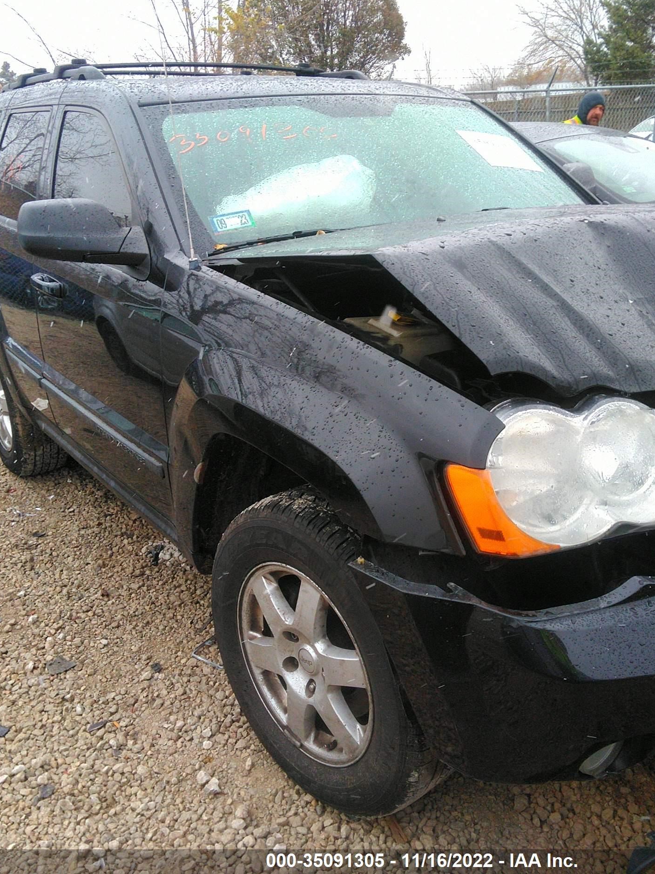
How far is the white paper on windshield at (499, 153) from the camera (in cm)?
320.1
